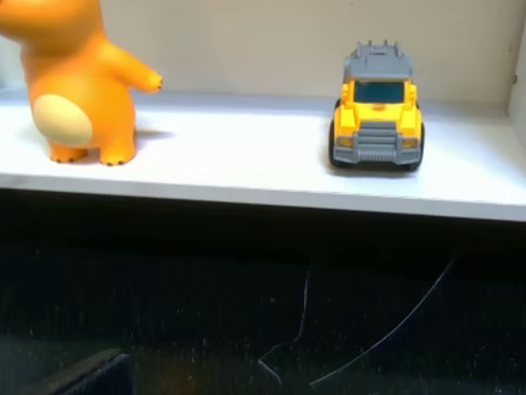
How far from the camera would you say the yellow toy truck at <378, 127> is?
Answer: It's about 29.0 cm away.
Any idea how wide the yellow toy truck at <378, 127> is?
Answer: Best guess: 5.2 cm.
